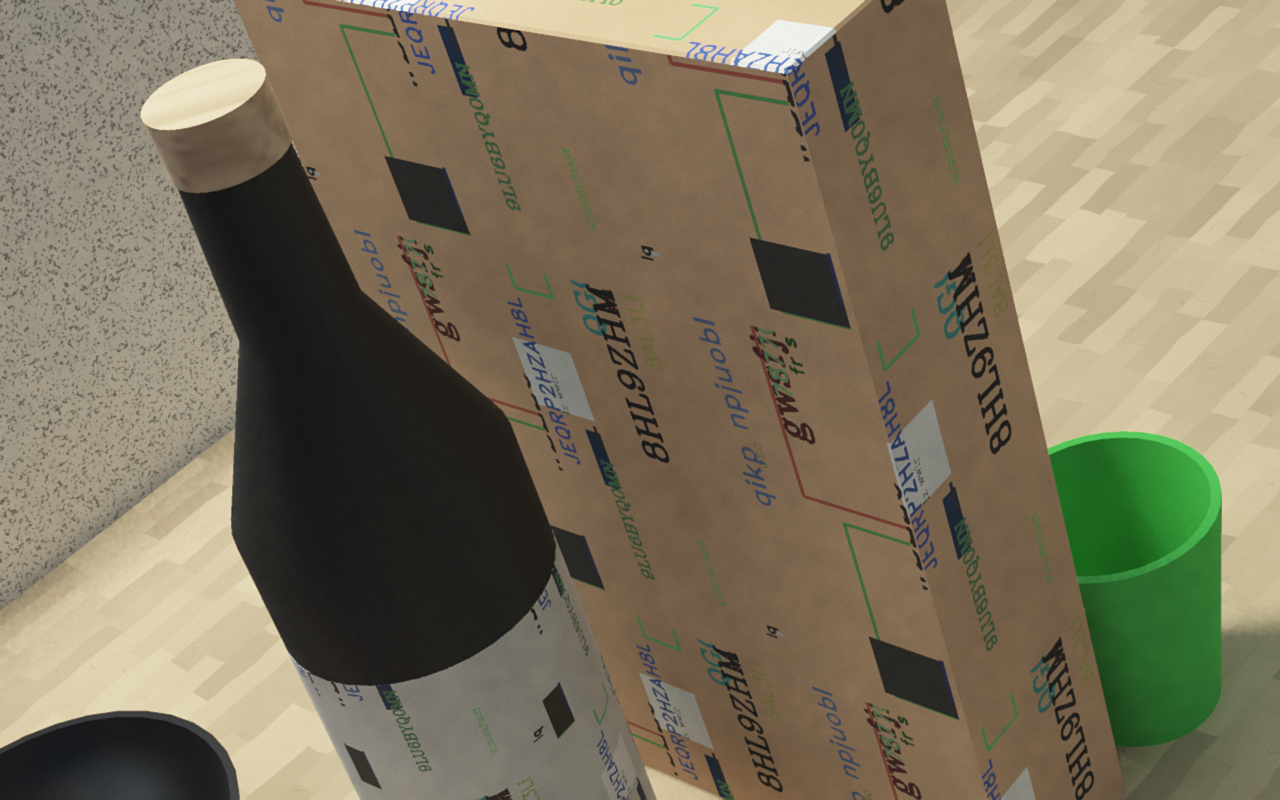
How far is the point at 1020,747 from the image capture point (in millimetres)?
656

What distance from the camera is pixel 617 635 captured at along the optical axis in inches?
28.74

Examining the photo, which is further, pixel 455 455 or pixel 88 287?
pixel 88 287

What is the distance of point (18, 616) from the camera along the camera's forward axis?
936 mm

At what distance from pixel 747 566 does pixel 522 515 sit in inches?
3.15

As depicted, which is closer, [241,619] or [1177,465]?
[1177,465]

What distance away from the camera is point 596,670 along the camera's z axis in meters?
0.644

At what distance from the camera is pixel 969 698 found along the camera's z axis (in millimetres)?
631

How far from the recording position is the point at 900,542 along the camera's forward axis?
1.972ft

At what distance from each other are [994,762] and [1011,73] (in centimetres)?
48.0

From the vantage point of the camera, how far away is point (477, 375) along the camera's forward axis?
68.8 cm

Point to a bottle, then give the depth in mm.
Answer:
(383, 497), 577 mm

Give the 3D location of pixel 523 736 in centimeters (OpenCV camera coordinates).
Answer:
(-3.0, 8.7, 62.0)

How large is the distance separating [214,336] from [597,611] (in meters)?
0.313

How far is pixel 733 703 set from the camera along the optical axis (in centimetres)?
70.9

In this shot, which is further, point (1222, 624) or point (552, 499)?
point (1222, 624)

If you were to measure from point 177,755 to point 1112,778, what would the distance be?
1.009 ft

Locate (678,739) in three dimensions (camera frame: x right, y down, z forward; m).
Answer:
(0.012, 0.105, 0.746)
